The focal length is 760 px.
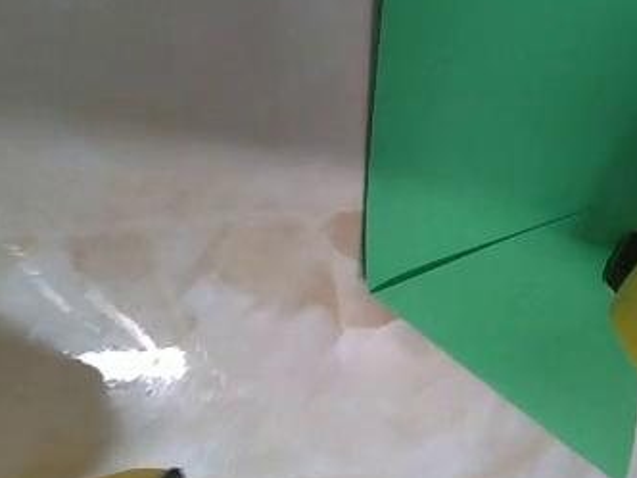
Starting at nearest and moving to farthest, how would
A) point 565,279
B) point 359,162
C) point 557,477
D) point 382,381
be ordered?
point 359,162 → point 382,381 → point 565,279 → point 557,477

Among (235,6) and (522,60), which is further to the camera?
(522,60)

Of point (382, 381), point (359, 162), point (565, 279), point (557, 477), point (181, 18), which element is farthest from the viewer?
point (557, 477)

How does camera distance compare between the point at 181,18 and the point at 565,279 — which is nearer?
the point at 181,18

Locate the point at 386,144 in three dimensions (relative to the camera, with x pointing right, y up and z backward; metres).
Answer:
(0.010, 0.014, -0.109)

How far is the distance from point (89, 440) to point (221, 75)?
49mm

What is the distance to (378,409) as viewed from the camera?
0.134m

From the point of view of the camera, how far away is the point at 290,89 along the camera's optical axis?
9.6cm

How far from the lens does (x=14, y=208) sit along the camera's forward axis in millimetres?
82

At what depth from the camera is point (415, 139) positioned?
4.42 inches

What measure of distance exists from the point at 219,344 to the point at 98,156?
3.3 centimetres

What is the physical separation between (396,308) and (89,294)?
0.053m

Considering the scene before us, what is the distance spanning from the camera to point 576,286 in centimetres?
15.9

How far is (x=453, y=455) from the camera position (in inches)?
6.14

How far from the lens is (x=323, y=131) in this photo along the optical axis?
0.333ft

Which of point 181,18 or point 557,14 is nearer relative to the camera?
point 181,18

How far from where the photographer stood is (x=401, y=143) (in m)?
0.111

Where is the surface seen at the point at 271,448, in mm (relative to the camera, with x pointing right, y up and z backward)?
(-7, -33, -121)

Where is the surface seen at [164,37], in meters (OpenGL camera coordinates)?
(-0.016, 0.022, -0.084)

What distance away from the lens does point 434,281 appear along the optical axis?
0.423 ft

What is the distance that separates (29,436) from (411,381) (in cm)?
6.6

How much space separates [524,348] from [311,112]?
0.271ft

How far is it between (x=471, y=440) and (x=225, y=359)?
0.073 meters
